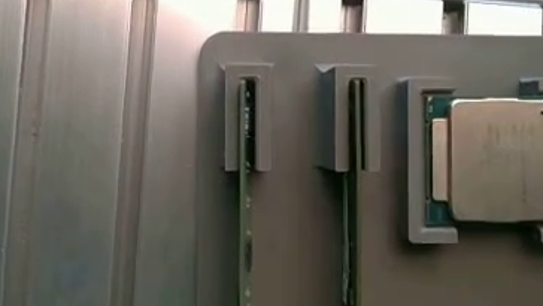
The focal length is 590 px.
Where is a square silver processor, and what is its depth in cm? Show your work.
Location: (501, 170)
Opposite edges: (503, 99), (503, 221)
Span in pixels = 221 - 99 = 122 px
Real span ≈ 4.3 cm
Distance from the camera = focal length × real span / span in pixels = 590 × 4.3 / 122 = 20.8 cm
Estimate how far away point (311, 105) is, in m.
0.22
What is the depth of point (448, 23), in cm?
23.2
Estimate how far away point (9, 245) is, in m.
0.22
